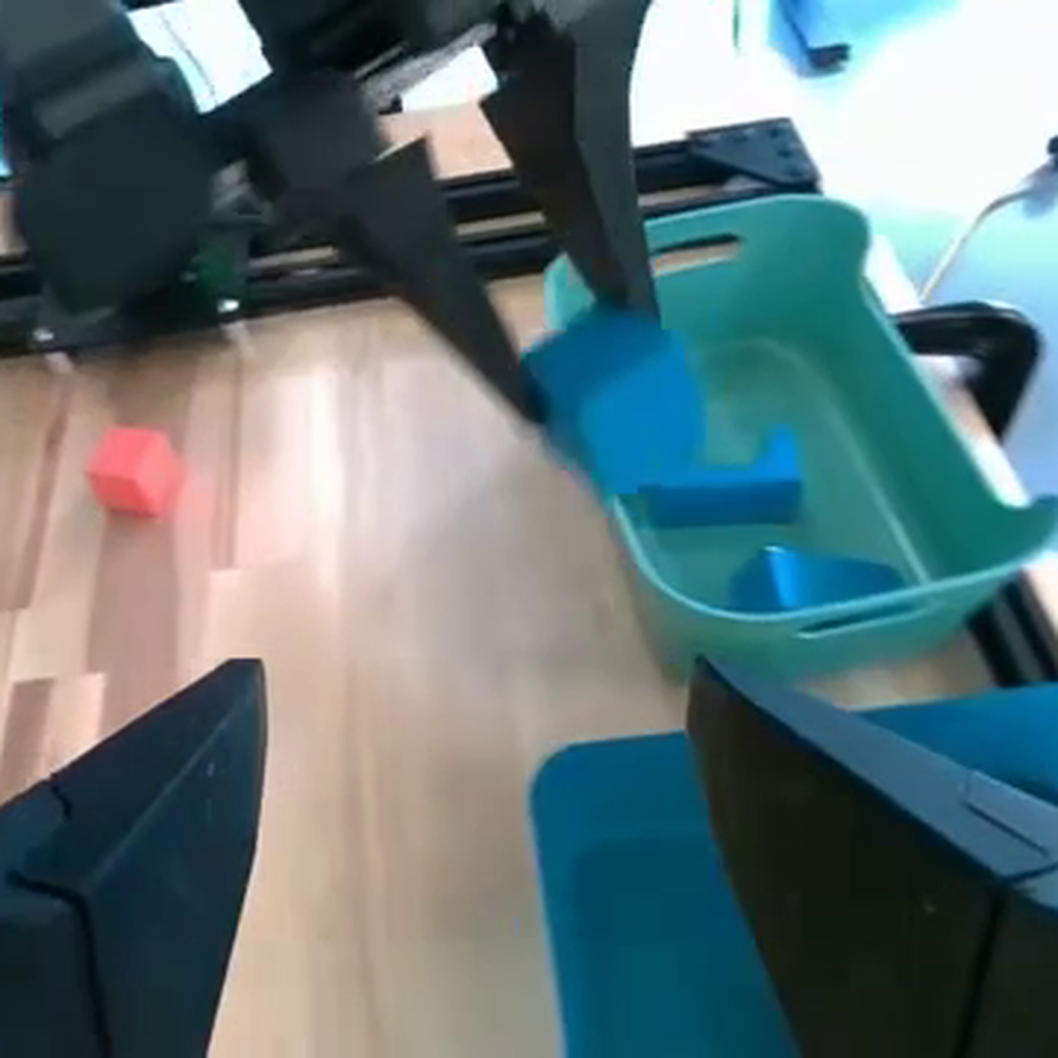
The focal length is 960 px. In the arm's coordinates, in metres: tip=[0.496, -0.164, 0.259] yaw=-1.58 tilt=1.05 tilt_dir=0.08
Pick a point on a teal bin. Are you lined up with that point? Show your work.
Teal bin: at (886, 442)
Spot straight below the gripper: below the image
Gap right in the image ~ 0.170 m
Gap up in the image ~ 0.236 m
Image right, in the arm's axes = (cos(yaw), sin(yaw)) = (cos(-1.58), sin(-1.58)) = (-0.009, -1.000)
Image up, in the arm's axes = (-sin(yaw), cos(yaw)) = (1.000, -0.009)
Move = gap right * image right + gap up * image up = 0.170 * (-0.009, -1.000) + 0.236 * (1.000, -0.009) = (0.234, -0.172) m
Goal = tip + move = (0.496, -0.164) + (0.234, -0.172) = (0.730, -0.336) m
Distance to move = sqrt(0.234**2 + (-0.172)**2) = 0.290 m
Lined up (within 0.02 m)? 0.290 >= 0.02, so no
